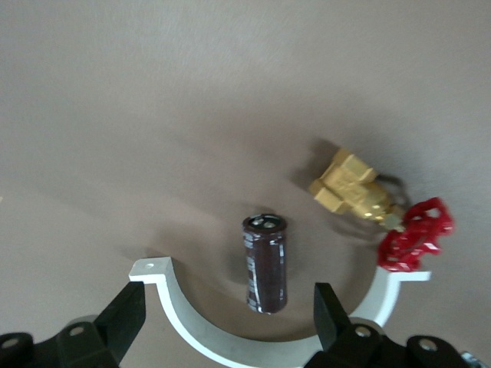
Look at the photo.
Counting items across the picture from one side, which side, right or left, should you count from for the brass valve located at [347, 187] to be counted before the capacitor? -> right
Suppose the red valve located at [401, 249] is dragged straight away from the capacitor. Which way does it move in the camera's view, right or left? -> right
Which direction in the camera image, left or right, would you advise sending the gripper so it ends up nearer the brass valve located at [347, 187]? -> right
